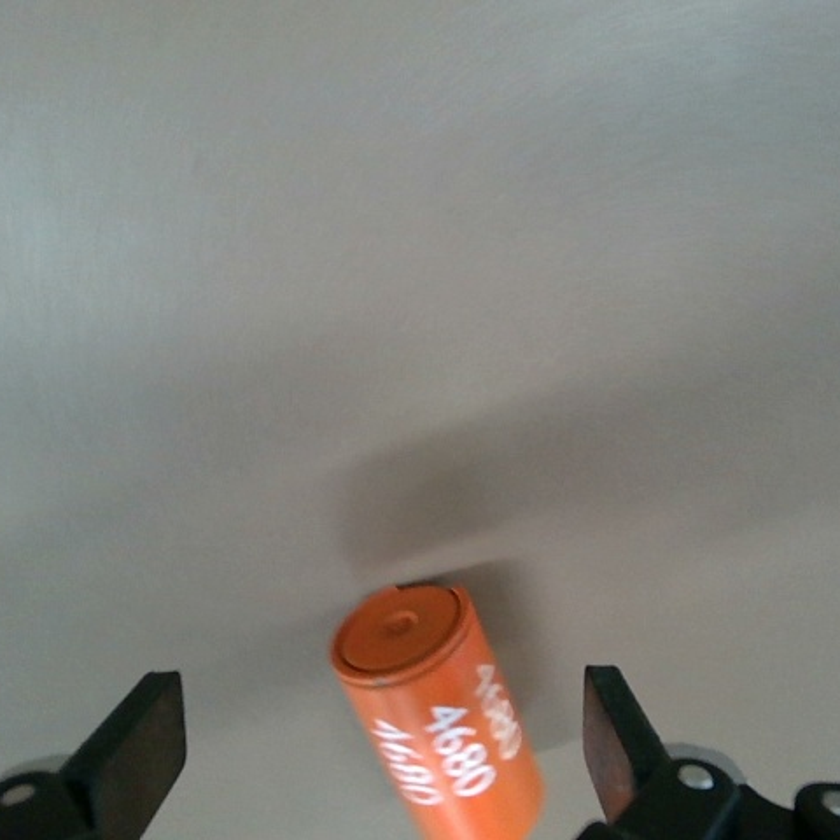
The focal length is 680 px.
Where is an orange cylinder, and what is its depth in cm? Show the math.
Position in the image: (415, 665)
Edges: (373, 746), (507, 691)
Apparent span = sqrt((507 - 373)^2 + (746 - 691)^2) = 145 px
Physical span: about 4.4 cm
Depth = focal length * physical span / apparent span = 680 * 4.4 / 145 = 20.6 cm
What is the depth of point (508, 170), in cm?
18.0
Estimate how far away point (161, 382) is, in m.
0.20
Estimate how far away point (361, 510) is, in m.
0.21
